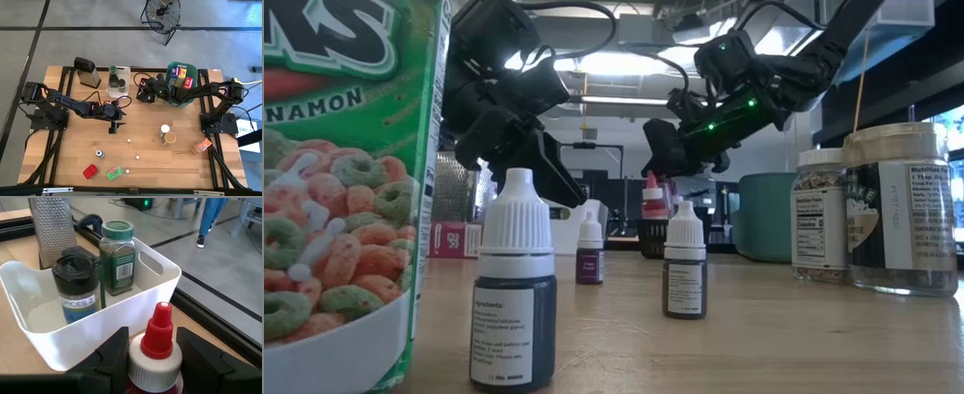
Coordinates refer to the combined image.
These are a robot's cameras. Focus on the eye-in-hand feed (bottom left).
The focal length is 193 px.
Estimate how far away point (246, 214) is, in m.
2.667
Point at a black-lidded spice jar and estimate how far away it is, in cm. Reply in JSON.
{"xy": [75, 280], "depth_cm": 17.6}
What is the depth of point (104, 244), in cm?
27.5
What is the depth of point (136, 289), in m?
0.338
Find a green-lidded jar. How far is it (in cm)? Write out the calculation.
Pixel: (118, 256)
Opposite edges: (117, 220), (117, 294)
Size in pixels = 294 − 220 = 74 px
Real size ≈ 11.2 cm
Distance from the camera = focal length × real size / size in pixels = 193 × 11.2 / 74 = 29.2 cm
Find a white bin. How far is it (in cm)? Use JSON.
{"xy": [66, 336], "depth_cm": 17.6}
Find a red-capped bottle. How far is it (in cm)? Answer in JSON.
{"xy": [154, 353], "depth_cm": 8.7}
